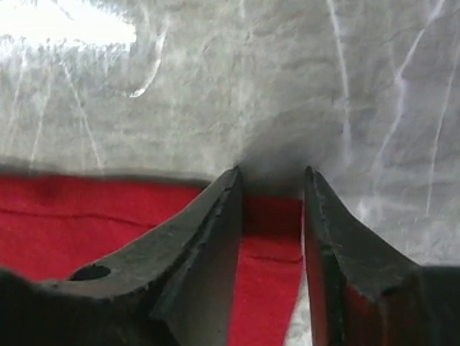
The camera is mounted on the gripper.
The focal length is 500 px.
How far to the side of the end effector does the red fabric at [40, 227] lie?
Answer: left by 7.4 centimetres
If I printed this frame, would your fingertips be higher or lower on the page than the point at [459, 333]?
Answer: higher
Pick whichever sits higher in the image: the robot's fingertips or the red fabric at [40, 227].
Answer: the robot's fingertips
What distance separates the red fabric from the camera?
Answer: around 15.9 centimetres
